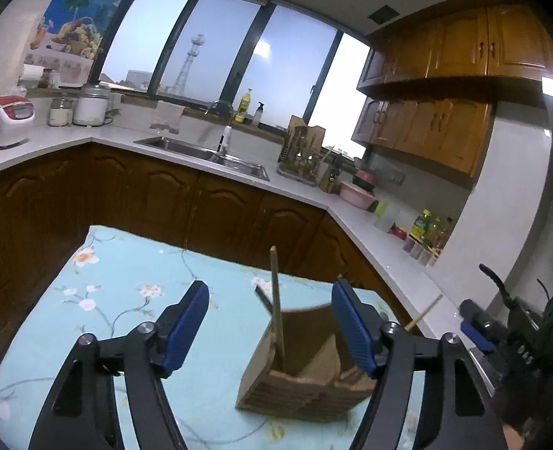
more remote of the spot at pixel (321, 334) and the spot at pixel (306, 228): The spot at pixel (306, 228).
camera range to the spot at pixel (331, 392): 187 mm.
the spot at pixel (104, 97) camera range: 1018 mm.
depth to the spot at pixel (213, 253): 1276 mm.
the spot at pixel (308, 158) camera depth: 1466 mm.
